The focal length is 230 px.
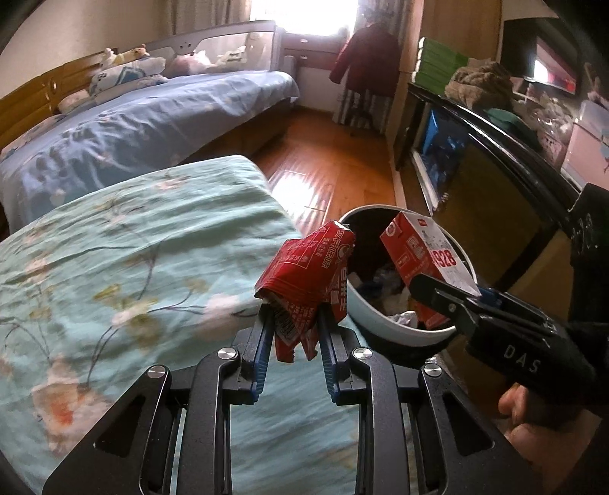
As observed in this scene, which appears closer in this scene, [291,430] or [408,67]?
[291,430]

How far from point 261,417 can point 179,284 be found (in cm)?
12.5

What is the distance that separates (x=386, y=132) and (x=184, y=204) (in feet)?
7.325

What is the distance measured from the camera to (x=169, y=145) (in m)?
0.580

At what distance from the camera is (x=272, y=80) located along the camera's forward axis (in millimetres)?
1158

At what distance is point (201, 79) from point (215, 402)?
64.24 inches

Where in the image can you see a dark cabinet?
(495, 183)

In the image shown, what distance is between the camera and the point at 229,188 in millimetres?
272

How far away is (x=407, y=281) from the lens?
157 mm

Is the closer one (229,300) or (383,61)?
(229,300)

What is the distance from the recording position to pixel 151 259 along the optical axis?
0.196m

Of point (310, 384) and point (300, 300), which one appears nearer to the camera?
point (300, 300)

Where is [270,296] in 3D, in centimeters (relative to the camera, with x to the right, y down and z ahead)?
(-1.1, 2.1, 10.9)

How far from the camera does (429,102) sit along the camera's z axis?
76.2 centimetres

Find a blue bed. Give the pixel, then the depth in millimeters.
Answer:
(152, 118), 493 millimeters

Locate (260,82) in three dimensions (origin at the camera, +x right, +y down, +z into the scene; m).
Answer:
(-0.178, -0.917, 1.040)

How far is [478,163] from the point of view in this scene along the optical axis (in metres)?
0.367

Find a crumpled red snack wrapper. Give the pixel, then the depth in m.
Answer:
[304,274], 0.108 m

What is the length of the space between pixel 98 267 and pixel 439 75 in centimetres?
162.2

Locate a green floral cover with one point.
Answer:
(133, 248)

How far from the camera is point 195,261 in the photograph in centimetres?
20.1

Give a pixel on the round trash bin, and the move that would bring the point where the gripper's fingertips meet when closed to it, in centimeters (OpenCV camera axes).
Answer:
(361,305), offset (6.3, 1.5, 7.5)
